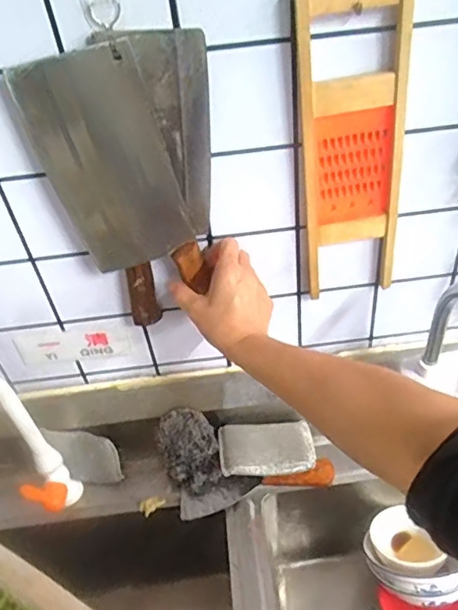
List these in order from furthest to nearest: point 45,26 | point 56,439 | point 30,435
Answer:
1. point 56,439
2. point 30,435
3. point 45,26

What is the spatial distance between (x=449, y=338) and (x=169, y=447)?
41.0cm

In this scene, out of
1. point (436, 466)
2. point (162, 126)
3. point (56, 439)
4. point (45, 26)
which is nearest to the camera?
point (436, 466)

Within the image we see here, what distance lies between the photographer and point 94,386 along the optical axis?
0.795m

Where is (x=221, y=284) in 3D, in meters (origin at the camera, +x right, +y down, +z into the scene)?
(-0.007, -0.021, 0.595)

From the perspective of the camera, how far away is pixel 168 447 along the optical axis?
2.453ft

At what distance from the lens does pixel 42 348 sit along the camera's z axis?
0.749 metres

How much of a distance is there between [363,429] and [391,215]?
0.942 ft

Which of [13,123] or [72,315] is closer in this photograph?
[13,123]

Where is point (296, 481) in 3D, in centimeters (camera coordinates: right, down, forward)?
(9.0, 23.4, 73.0)

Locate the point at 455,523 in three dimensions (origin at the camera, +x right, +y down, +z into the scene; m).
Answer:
(0.137, 0.132, 0.326)

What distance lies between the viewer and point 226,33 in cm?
51.1

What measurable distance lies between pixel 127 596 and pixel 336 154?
0.734m

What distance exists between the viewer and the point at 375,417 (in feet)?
1.407

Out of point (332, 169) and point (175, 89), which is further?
point (332, 169)

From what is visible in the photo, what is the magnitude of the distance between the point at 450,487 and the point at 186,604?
2.334 ft

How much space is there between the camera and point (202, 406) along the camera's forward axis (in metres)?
0.796

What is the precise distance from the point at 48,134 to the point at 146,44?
123mm

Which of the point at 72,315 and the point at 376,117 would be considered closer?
the point at 376,117

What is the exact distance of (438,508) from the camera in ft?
1.101

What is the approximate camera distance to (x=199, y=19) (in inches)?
19.81

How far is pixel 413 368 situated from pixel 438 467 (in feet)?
1.183

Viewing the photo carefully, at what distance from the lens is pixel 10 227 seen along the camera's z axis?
63.1 centimetres
